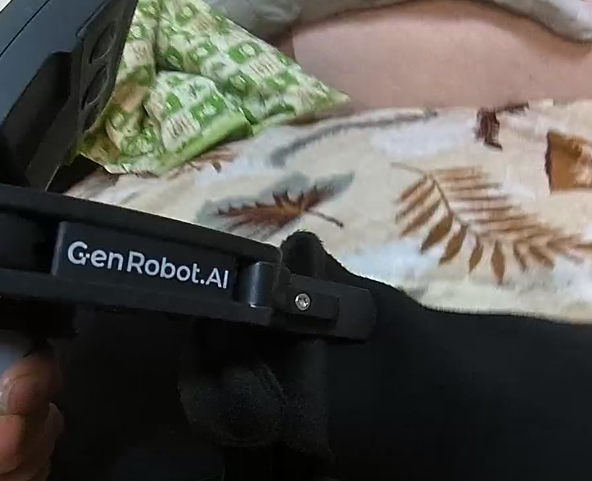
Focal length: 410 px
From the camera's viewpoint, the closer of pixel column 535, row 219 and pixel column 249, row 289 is pixel column 249, row 289.
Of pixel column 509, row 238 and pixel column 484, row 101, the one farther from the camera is pixel column 484, row 101.
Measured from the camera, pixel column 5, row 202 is 5.5 centimeters away.
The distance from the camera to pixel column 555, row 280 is 20.3 centimeters.
